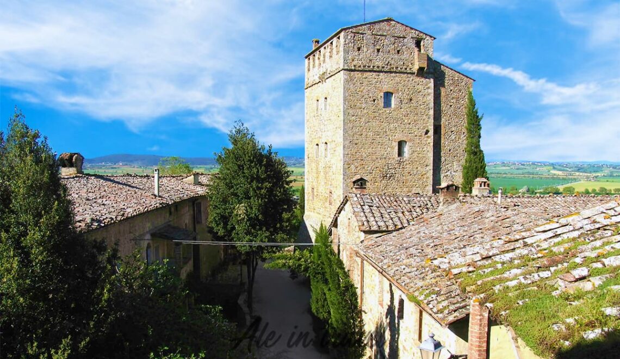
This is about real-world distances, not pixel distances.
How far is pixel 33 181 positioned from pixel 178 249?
12.3 m

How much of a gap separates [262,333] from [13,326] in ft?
44.5

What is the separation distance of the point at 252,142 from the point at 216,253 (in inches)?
333

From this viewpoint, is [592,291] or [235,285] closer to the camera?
[592,291]

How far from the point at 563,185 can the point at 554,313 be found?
3203 inches

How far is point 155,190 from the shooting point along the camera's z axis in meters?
18.3

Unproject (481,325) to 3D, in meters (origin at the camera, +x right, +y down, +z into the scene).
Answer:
(2.39, 2.03, 6.12)

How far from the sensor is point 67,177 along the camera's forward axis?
657 inches

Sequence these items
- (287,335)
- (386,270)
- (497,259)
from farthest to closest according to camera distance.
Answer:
(287,335)
(386,270)
(497,259)

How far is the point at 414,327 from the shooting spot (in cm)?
939

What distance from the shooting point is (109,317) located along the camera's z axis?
608cm

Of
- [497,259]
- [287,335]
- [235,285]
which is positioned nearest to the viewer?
[497,259]

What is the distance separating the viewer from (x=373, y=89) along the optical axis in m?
24.3

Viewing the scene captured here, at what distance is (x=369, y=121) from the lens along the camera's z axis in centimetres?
2430

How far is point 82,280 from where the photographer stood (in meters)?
6.03

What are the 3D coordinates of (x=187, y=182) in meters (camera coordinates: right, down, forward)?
(-7.49, 0.18, 26.98)

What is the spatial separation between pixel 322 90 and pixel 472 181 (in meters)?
10.3

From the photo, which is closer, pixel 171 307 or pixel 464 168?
pixel 171 307

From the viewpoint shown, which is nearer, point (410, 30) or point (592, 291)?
point (592, 291)

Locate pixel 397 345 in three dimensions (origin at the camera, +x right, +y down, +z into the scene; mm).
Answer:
(2130, 4040, 10734)

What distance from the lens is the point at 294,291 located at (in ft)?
77.0

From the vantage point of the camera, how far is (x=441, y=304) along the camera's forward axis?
6969 millimetres

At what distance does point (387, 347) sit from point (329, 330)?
397 centimetres
